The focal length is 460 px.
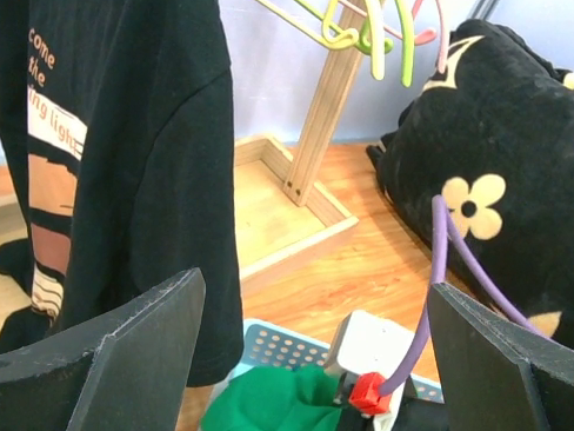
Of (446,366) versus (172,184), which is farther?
(172,184)

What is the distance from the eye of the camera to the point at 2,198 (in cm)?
56.0

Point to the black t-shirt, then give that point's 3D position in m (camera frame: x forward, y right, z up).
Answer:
(133,121), at (0.232, -0.075, 0.046)

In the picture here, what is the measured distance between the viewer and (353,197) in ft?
2.762

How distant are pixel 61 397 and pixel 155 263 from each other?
0.205 metres

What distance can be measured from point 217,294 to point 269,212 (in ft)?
1.614

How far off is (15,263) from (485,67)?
689mm

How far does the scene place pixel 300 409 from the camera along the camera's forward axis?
13.46 inches

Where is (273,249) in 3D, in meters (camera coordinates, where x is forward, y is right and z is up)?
(0.688, -0.019, -0.050)

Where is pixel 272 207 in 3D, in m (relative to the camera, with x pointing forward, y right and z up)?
(0.751, -0.023, 0.012)

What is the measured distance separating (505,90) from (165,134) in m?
0.596

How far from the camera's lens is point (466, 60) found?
0.711 metres

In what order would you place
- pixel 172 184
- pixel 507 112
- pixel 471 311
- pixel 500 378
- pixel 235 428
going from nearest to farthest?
pixel 500 378 → pixel 471 311 → pixel 172 184 → pixel 235 428 → pixel 507 112

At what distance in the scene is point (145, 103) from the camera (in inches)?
8.78

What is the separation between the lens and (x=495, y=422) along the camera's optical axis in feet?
0.292

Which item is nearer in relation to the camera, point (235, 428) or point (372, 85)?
point (235, 428)

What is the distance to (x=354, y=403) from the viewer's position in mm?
247

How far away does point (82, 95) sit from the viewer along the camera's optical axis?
1.003 feet
